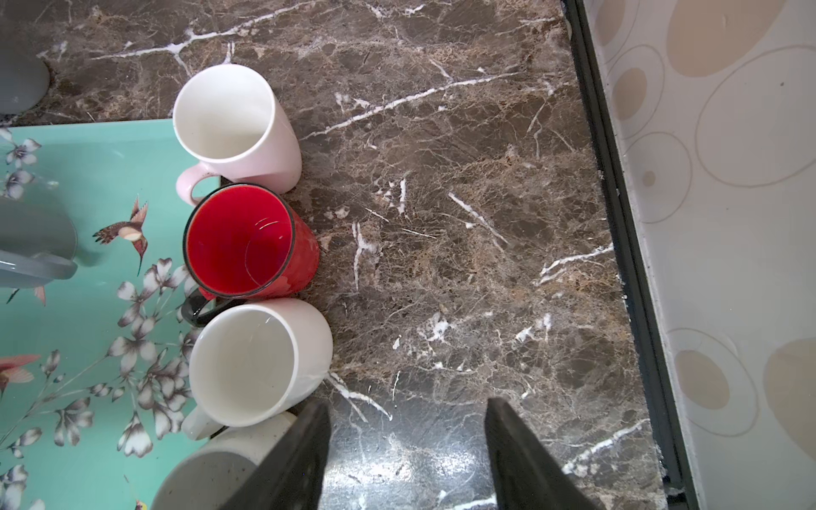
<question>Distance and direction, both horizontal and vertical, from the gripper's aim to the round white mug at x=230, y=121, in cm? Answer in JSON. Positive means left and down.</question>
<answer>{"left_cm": 16.4, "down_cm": -7.2}</answer>
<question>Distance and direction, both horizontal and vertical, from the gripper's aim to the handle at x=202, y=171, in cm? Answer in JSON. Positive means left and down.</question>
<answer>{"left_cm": 17.0, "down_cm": -4.0}</answer>
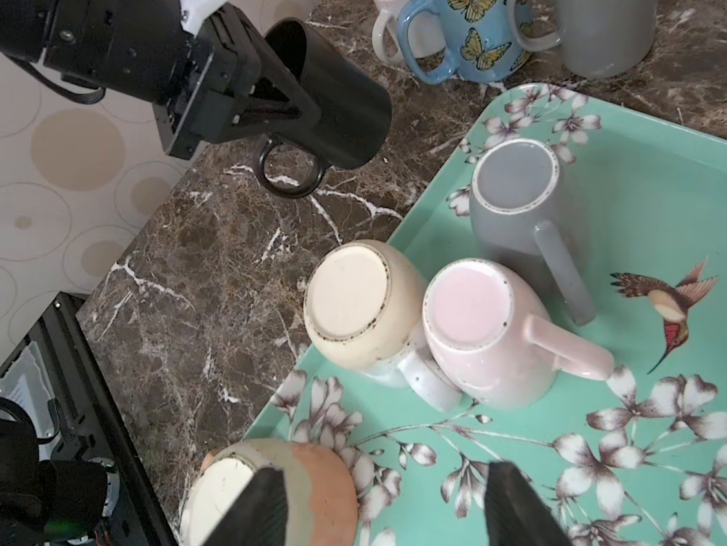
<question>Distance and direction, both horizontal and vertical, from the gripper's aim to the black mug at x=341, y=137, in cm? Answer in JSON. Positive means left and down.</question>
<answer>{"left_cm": 3.6, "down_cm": -0.3}</answer>
